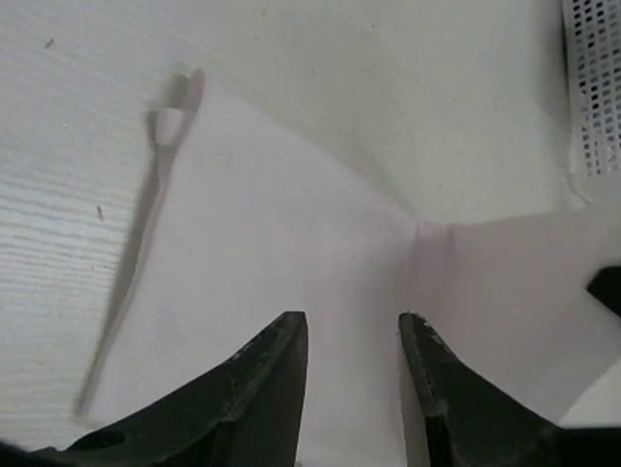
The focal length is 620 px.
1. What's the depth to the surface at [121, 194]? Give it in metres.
0.252 m.
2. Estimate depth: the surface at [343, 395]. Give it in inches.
12.9 in.
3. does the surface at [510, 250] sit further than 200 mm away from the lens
Yes.
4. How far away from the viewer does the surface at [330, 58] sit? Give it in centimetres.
36.3 cm.
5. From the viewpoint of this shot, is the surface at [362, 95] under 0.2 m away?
No.
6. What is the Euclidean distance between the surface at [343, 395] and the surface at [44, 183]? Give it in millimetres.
183 mm.
